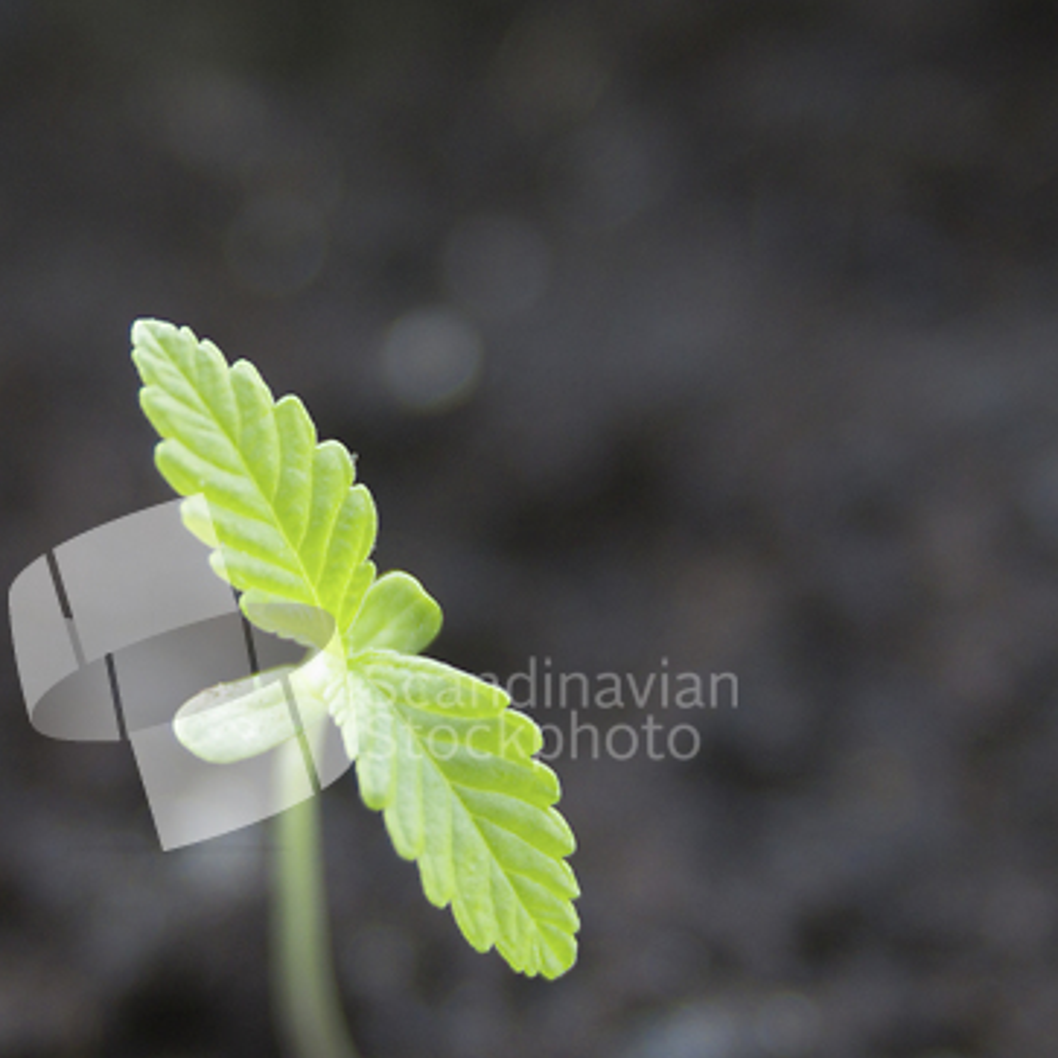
[INFO] less depth (the seedling vs the plant stem @ (307, 945)): seedling
[INFO] less depth (the spot at (59, 849) vs the spot at (520, 400)): spot at (59, 849)
[INFO] less depth (the spot at (234, 456) vs the spot at (998, 263)): spot at (234, 456)
